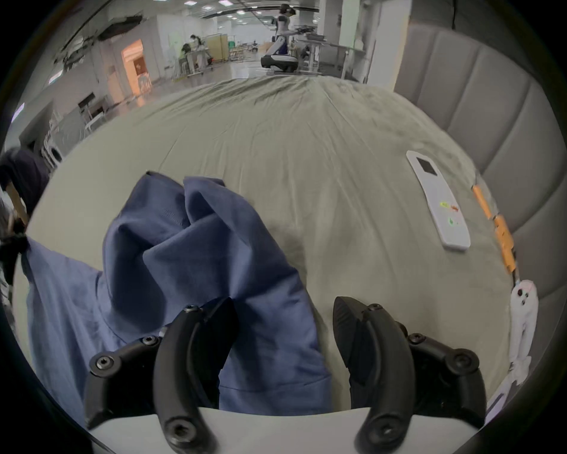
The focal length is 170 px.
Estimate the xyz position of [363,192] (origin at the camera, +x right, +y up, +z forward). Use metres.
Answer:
(0.067, 0.029, 0.130)

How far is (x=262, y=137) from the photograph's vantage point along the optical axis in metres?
0.164

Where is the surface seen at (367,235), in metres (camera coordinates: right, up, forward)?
(0.061, -0.006, 0.114)

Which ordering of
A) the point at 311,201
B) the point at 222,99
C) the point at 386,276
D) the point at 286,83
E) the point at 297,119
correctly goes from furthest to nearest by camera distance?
the point at 286,83 > the point at 222,99 > the point at 297,119 > the point at 311,201 > the point at 386,276

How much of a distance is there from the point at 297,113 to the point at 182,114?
0.205m

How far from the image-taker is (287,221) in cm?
12.0

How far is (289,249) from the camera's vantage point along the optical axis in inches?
4.42

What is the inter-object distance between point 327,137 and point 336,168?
0.156ft

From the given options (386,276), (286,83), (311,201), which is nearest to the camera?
(386,276)

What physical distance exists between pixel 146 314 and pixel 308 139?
0.749 feet

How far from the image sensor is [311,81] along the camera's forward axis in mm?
260

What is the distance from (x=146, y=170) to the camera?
0.155 metres

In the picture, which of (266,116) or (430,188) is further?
(266,116)

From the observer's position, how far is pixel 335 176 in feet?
0.451

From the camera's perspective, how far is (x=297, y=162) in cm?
14.5

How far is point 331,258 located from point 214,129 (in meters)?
0.202

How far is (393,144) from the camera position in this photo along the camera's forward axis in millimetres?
161

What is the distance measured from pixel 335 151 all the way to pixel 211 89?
332mm

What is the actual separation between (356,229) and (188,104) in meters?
0.356

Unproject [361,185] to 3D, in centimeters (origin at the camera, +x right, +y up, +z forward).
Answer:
(6.7, 3.6, 13.3)

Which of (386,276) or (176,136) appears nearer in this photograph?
(386,276)

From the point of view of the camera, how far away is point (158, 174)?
5.93 inches

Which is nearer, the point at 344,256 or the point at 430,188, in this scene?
the point at 344,256
